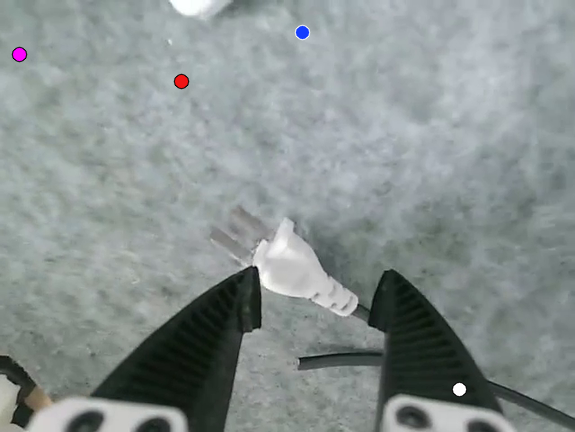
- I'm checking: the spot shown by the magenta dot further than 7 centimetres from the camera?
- yes
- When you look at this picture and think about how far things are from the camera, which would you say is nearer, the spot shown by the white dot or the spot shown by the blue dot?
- the spot shown by the white dot
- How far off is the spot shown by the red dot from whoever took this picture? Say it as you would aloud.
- twelve centimetres
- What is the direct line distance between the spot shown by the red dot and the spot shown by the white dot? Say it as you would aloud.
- ten centimetres
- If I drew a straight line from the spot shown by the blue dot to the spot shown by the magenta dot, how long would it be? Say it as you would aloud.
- eight centimetres
